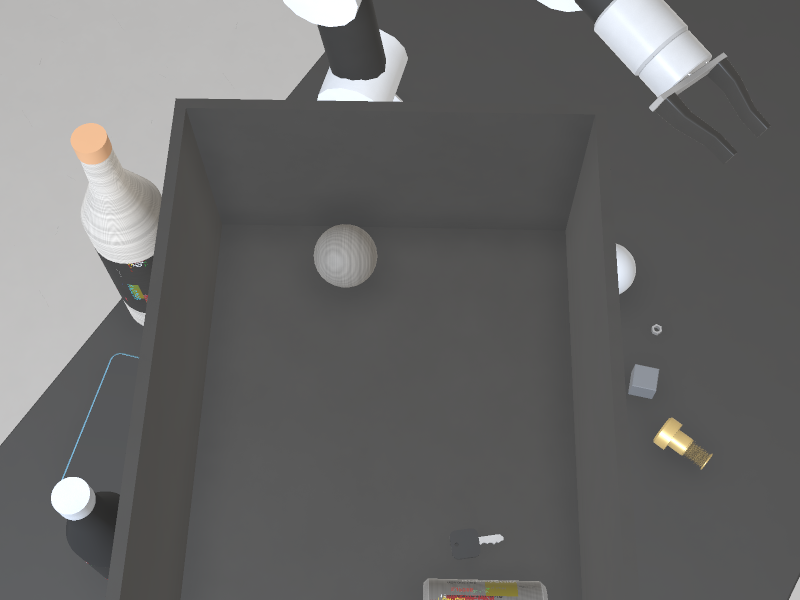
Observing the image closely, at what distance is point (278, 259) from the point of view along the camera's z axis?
119.3cm

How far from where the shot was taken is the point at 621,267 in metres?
1.128

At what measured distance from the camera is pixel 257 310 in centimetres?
116.7

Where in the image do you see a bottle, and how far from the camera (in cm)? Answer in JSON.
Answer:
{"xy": [118, 216], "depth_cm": 97.4}

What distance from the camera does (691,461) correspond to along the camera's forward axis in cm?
109.3

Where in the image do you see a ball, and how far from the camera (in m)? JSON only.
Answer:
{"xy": [345, 255], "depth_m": 1.124}

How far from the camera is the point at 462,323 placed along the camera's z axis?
1158 millimetres

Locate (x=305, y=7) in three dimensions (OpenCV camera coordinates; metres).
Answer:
(-0.088, -0.273, 1.023)

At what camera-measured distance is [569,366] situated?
113.5 cm

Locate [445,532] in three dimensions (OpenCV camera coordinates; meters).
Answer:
(0.044, 0.225, 1.061)

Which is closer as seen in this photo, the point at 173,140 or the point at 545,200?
the point at 173,140

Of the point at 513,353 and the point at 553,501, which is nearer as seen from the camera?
the point at 553,501

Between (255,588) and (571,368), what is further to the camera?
(571,368)

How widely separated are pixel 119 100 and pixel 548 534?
1364mm

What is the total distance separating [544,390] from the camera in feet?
3.688

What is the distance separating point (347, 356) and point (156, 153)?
102.2cm

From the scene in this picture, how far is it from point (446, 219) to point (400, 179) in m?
0.094

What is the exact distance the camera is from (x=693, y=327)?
3.795 ft

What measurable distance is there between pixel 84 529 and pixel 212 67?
1.387 m
